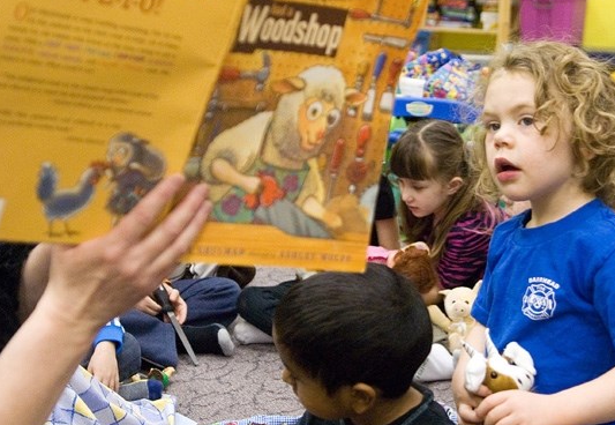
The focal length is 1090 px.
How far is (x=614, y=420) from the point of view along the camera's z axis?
146 centimetres

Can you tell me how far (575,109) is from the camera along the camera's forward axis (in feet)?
4.86

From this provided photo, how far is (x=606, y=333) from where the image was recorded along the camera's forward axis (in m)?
1.46

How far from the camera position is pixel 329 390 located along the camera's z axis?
151 centimetres

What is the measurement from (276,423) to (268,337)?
2.61ft

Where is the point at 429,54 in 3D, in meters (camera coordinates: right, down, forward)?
(0.54, -0.70, 4.79)

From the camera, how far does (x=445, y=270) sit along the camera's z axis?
3218mm

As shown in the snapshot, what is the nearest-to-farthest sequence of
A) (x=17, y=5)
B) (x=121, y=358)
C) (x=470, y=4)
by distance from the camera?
1. (x=17, y=5)
2. (x=121, y=358)
3. (x=470, y=4)

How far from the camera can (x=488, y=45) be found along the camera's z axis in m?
8.97

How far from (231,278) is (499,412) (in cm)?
234

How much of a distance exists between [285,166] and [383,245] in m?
2.75

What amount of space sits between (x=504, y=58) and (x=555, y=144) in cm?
17

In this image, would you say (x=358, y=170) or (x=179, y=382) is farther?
(x=179, y=382)

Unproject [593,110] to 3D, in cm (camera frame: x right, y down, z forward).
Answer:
(39, -14, 150)

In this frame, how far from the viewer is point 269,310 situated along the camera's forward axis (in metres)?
3.27

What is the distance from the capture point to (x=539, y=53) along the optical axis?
1.54 metres

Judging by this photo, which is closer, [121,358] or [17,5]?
[17,5]

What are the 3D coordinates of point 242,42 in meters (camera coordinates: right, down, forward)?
(-0.05, -0.14, 0.89)

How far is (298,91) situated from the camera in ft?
3.07

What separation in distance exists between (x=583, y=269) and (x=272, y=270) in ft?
8.87

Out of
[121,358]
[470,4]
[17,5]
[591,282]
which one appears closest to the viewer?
[17,5]

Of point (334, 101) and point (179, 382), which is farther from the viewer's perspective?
point (179, 382)

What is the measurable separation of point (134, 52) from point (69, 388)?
1.67 metres
